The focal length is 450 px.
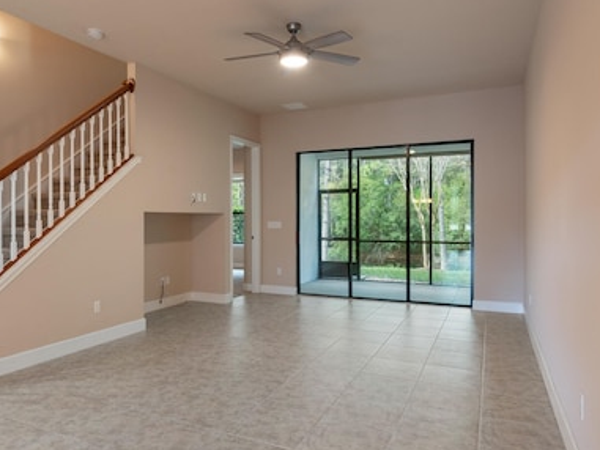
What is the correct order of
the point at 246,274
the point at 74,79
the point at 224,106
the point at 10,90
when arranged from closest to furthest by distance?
the point at 10,90, the point at 74,79, the point at 224,106, the point at 246,274

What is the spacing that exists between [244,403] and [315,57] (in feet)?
10.2

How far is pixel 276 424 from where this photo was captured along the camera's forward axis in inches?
109

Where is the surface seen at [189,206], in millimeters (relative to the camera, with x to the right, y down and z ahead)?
(-1500, -239, 6003)

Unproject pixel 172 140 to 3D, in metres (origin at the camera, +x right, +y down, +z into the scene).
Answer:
(-1.64, -1.07, 5.68)

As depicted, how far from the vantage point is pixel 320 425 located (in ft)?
9.07

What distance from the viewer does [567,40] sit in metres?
2.72

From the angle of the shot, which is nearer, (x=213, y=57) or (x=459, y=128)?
(x=213, y=57)

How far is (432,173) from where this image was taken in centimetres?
699

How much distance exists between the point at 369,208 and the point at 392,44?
10.2 ft

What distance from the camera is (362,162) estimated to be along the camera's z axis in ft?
24.3

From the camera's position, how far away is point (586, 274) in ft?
7.26

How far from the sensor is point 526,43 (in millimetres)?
4797

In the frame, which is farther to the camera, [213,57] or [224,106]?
[224,106]

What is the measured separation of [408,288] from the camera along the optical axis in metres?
7.04

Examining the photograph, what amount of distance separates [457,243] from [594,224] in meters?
4.93

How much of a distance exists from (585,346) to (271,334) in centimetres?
334

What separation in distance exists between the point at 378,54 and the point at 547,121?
204cm

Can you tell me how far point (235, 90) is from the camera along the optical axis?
6286mm

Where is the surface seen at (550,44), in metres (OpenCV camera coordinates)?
(1.83, -1.32, 3.45)

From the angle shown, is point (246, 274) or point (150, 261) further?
point (246, 274)

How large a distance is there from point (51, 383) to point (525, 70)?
19.7 feet

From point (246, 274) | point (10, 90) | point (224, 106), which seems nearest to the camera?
point (10, 90)
